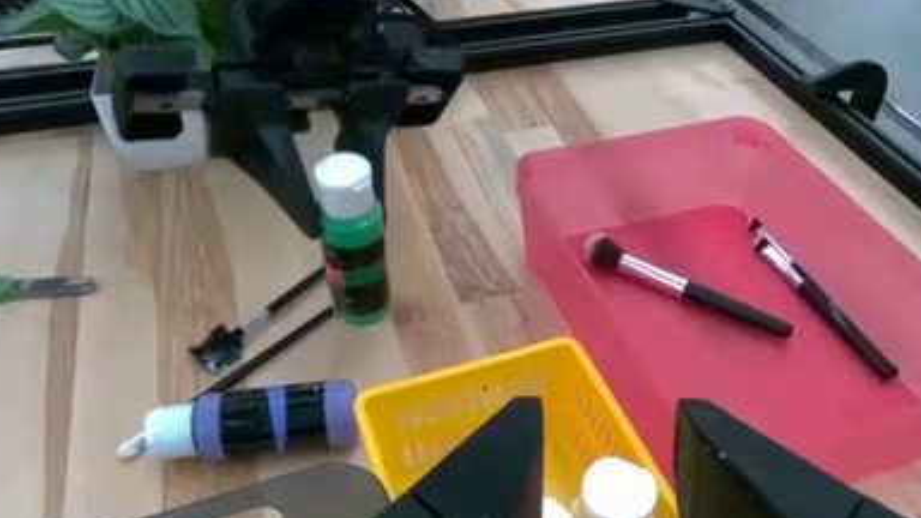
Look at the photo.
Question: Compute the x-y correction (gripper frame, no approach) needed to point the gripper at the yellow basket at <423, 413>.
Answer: It's 6.7cm left and 13.0cm down in the gripper's frame.

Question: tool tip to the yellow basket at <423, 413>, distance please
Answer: About 27.7cm from the yellow basket at <423, 413>.

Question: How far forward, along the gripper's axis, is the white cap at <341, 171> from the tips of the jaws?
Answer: 28.5cm or so.

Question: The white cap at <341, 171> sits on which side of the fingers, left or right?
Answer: From what I can see, left.

